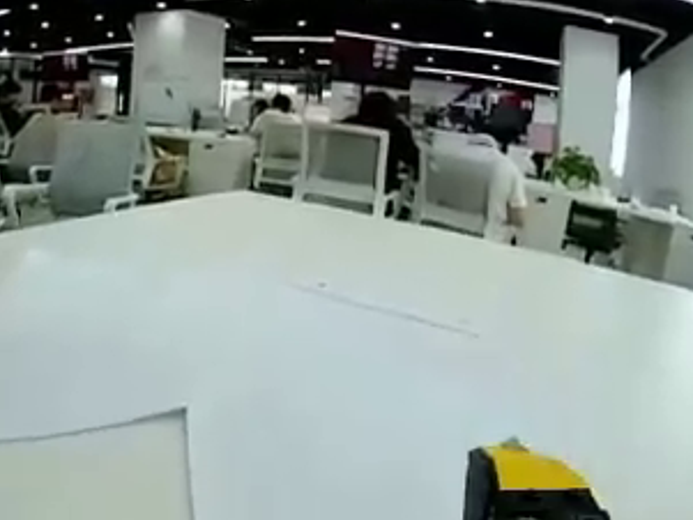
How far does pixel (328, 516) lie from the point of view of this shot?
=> 26 centimetres
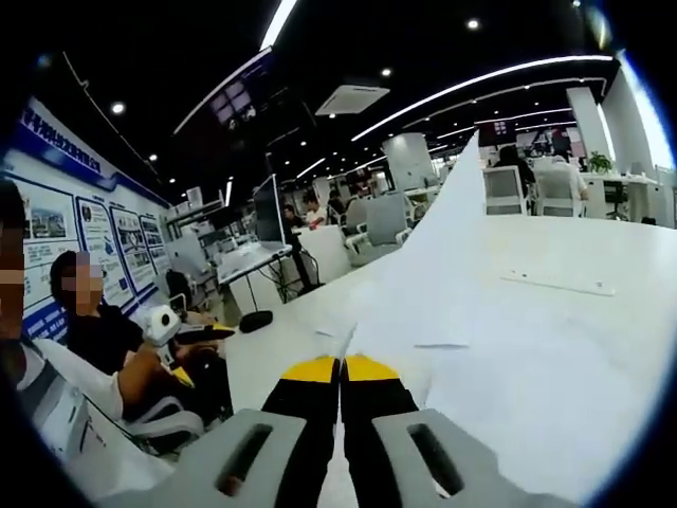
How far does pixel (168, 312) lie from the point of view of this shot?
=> 33 centimetres
